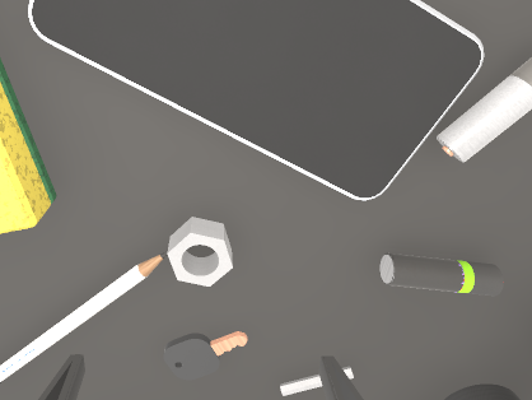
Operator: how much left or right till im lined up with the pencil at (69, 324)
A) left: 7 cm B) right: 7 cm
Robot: A
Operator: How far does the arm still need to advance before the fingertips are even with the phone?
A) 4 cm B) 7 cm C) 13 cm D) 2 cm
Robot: B
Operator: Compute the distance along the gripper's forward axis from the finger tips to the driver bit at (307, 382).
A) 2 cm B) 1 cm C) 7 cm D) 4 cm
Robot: C
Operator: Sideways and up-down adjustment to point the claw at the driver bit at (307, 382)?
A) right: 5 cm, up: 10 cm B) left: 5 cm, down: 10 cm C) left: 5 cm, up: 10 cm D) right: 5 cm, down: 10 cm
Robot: D
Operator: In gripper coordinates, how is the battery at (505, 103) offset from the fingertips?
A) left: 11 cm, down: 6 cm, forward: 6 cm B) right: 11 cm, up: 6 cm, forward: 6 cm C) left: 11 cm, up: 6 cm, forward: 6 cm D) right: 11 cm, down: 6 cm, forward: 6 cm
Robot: B
